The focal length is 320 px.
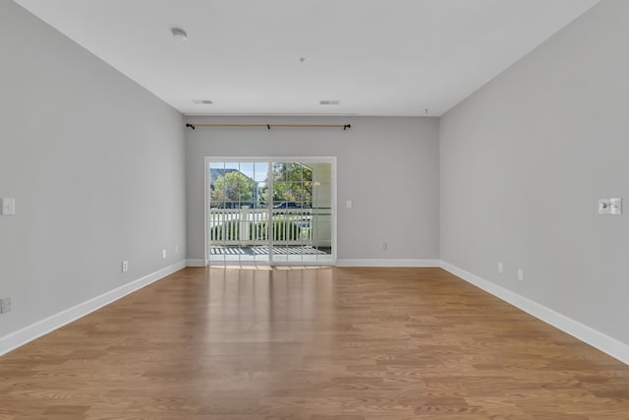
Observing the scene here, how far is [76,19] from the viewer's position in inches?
109

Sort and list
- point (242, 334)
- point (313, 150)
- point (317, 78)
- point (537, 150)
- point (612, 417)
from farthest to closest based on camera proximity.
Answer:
1. point (313, 150)
2. point (317, 78)
3. point (537, 150)
4. point (242, 334)
5. point (612, 417)

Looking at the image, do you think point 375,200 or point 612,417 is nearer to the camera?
point 612,417

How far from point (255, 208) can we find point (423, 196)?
10.3 ft

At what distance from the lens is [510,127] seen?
3.73m

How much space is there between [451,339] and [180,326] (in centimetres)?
244

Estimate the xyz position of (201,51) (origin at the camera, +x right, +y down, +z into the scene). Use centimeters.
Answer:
(-119, -168, 334)

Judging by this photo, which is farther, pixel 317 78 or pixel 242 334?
pixel 317 78

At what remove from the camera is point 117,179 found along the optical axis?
381 cm

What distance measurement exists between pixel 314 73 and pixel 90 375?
3.63 meters

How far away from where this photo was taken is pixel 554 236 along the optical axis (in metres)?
3.02

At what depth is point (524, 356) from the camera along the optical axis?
2.36 metres

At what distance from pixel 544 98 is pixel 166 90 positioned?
4684 mm

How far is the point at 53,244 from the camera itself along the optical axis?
2.87 metres

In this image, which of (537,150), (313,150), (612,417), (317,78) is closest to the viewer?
(612,417)

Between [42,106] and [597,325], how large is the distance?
501 cm

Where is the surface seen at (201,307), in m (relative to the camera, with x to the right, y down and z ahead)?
(-1.26, 1.09, 3.52)

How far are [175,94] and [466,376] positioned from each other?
4.92m

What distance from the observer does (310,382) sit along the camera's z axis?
79.3 inches

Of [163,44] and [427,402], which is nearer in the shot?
[427,402]

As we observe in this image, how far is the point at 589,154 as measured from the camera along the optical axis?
8.64 ft

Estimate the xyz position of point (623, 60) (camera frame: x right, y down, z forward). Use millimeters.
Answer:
(2283, -1104, 2328)

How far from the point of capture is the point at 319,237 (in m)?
6.01
